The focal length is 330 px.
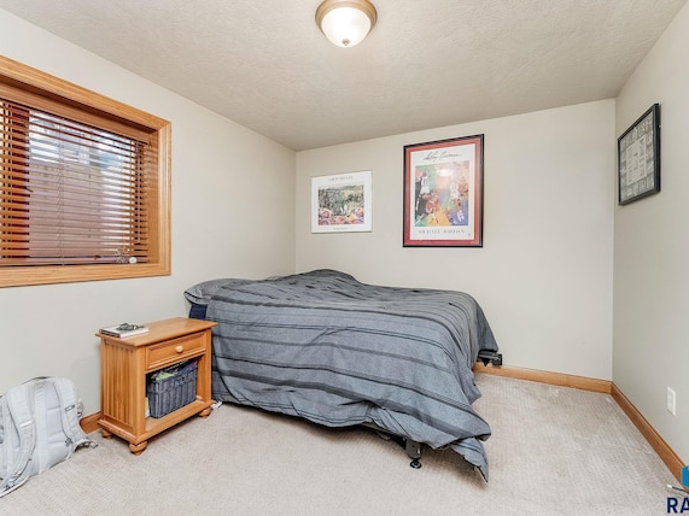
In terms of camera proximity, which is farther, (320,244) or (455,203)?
(320,244)

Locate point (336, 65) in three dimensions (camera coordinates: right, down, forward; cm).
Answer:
(-6, -124, 214)

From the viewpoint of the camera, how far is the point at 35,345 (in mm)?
1734

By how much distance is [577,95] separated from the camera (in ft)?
8.52

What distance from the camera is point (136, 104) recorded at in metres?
2.21

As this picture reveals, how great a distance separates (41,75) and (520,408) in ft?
11.7

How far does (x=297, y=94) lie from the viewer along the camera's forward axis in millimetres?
2521

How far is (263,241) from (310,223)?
661 millimetres

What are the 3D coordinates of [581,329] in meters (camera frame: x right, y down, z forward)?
(1.91, 0.58, 2.75)

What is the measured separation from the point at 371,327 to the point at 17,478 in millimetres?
1803

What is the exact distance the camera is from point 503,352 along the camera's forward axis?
9.87 ft

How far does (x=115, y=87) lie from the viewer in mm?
2088

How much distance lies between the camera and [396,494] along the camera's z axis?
148 cm

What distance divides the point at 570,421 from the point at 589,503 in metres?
0.83

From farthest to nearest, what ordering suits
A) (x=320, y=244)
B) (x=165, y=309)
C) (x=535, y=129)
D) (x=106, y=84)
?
(x=320, y=244)
(x=535, y=129)
(x=165, y=309)
(x=106, y=84)

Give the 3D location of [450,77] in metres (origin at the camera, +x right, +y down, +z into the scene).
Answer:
(0.72, -1.23, 2.30)

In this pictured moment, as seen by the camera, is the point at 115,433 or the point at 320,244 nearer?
the point at 115,433

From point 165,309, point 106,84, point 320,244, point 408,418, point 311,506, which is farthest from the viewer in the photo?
point 320,244

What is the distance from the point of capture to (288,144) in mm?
3687

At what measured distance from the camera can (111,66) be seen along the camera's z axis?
207 centimetres

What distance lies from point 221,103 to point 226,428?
2.39 m

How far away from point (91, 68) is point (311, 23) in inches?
54.4

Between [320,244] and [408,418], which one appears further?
[320,244]
